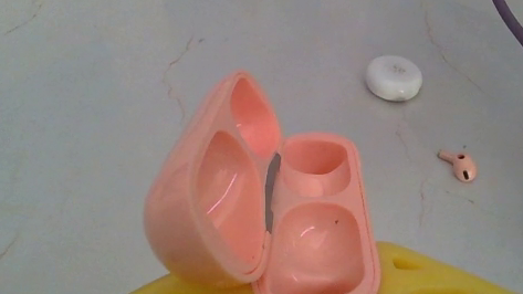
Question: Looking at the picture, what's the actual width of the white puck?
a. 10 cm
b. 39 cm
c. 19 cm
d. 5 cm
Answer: d.

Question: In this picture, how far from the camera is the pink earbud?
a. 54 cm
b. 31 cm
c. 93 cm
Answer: b.

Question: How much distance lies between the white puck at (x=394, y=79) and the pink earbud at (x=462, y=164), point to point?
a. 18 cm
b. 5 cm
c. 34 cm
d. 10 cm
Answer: d.

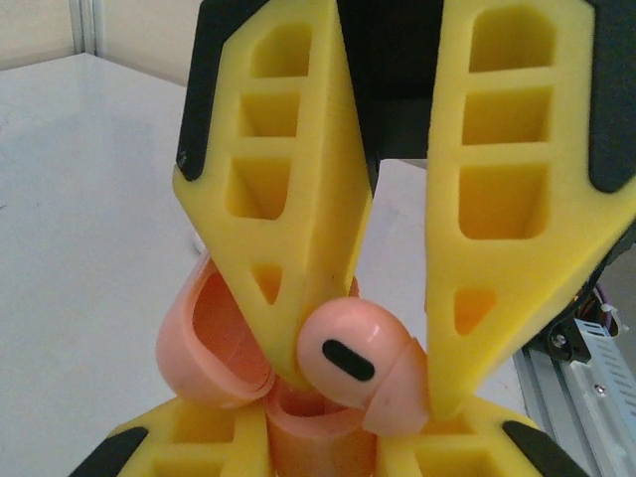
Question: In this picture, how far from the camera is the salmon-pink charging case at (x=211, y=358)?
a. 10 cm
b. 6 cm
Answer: b.

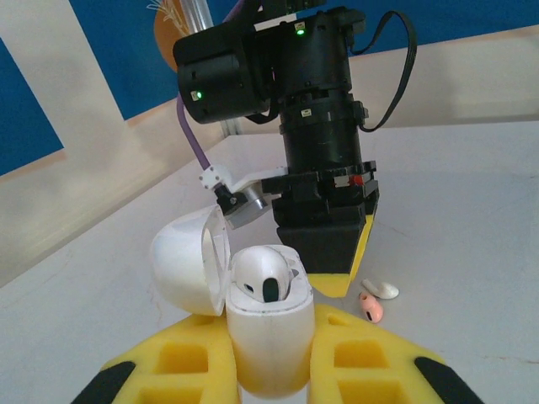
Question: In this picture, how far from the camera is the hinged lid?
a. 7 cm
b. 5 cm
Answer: a.

